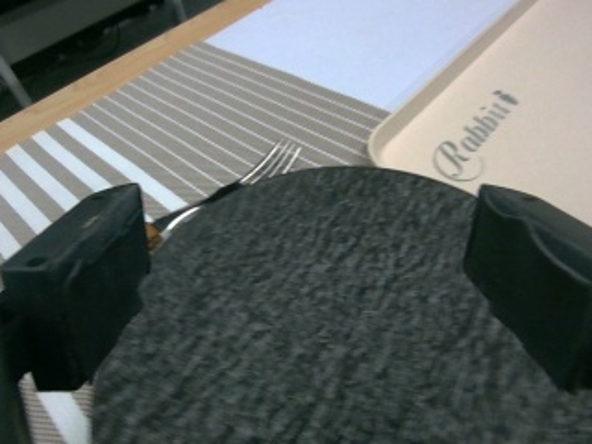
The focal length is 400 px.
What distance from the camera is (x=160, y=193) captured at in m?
0.264

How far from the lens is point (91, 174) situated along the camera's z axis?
0.932ft

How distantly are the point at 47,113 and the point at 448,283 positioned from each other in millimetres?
392

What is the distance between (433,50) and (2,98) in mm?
1614

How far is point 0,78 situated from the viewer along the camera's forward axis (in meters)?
1.352

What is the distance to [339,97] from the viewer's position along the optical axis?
0.316m

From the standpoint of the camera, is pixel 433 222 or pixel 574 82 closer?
pixel 433 222

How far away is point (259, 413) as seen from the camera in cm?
15.7

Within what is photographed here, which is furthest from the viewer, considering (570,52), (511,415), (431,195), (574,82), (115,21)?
(115,21)

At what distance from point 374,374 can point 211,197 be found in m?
0.147

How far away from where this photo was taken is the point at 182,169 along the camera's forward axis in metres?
0.278

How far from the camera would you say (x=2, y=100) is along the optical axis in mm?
1409

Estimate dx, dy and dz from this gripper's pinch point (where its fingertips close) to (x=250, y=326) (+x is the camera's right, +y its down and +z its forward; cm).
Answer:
(-2.1, 5.2, 7.2)

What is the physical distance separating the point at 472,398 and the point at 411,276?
0.186 feet

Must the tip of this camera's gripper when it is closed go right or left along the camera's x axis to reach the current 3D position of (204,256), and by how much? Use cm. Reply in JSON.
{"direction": "left", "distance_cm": 4.7}

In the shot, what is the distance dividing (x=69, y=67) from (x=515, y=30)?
1746mm

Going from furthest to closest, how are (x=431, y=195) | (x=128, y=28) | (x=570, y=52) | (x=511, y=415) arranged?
(x=128, y=28)
(x=570, y=52)
(x=431, y=195)
(x=511, y=415)

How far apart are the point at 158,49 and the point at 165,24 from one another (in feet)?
5.242

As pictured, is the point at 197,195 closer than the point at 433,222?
No

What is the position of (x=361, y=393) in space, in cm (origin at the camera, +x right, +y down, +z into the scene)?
(2.6, 6.8, 16.1)

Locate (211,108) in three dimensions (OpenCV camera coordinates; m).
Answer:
(-0.069, -0.093, 0.325)

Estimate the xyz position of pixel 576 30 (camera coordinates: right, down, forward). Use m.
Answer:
(0.233, -0.160, 0.341)

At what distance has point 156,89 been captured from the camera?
35.4 centimetres

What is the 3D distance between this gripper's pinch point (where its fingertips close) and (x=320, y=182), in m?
0.120

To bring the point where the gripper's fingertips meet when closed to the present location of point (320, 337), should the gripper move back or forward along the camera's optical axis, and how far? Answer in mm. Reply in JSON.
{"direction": "forward", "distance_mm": 69}

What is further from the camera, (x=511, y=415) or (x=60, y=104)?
(x=60, y=104)

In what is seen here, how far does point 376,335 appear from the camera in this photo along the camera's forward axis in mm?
176
